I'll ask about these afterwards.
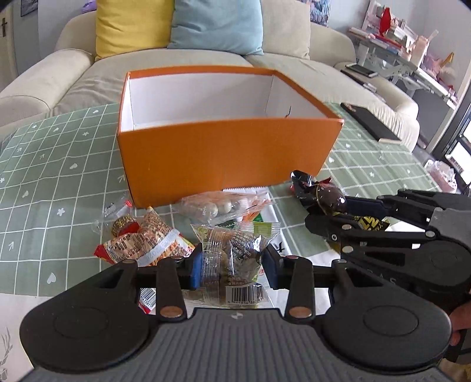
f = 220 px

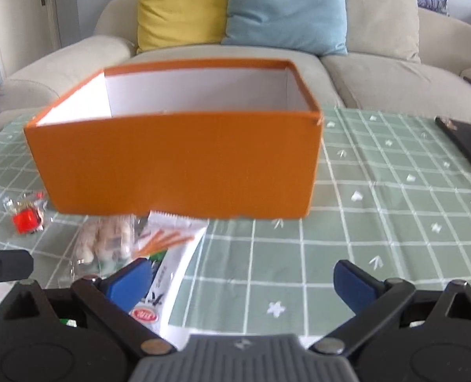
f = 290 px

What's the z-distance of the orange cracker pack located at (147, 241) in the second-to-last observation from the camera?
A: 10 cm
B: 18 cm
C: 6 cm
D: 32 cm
B: 18 cm
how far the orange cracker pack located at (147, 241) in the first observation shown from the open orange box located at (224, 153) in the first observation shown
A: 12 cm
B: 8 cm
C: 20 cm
A: 12 cm
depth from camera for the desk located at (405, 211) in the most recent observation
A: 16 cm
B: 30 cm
B: 30 cm
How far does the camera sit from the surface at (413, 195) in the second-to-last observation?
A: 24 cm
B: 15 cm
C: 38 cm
B: 15 cm
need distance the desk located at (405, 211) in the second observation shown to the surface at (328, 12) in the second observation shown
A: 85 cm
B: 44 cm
A: 85 cm
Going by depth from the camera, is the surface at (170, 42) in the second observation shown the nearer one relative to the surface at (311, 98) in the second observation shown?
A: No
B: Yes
A: No
